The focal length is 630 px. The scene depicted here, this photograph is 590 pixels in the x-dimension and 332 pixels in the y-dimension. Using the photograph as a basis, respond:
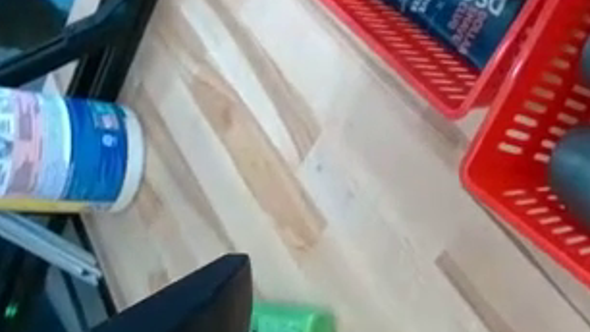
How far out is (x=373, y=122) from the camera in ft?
1.278

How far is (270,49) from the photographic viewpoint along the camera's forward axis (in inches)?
18.88

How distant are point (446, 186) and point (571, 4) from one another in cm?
13.0

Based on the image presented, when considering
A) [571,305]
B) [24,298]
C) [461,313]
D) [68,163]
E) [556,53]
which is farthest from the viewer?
[24,298]

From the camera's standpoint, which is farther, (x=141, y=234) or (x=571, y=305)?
(x=141, y=234)

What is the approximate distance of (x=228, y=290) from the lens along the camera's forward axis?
97mm

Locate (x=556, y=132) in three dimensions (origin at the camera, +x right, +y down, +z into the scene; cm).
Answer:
(11.8, -1.6, 27.1)

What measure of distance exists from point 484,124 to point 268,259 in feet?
0.794

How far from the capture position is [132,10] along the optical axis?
0.628 metres

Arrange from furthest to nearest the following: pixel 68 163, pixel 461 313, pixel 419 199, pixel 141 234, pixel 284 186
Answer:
pixel 141 234 > pixel 68 163 > pixel 284 186 > pixel 419 199 > pixel 461 313

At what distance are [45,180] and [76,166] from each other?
2.7cm

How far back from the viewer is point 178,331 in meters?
0.080

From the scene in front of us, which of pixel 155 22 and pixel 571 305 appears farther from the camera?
pixel 155 22

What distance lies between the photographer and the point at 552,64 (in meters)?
0.251

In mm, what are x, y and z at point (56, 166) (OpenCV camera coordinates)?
(-200, 1, 576)

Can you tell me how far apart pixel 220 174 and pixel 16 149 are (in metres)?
0.170

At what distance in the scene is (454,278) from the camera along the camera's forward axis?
332 millimetres

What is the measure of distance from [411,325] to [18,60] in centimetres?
46.0

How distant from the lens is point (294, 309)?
0.405m

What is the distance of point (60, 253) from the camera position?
2.276ft

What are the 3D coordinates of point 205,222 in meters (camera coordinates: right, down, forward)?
(-0.071, 0.047, 0.534)

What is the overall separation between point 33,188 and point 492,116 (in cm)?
43.9

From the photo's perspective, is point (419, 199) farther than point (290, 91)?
No
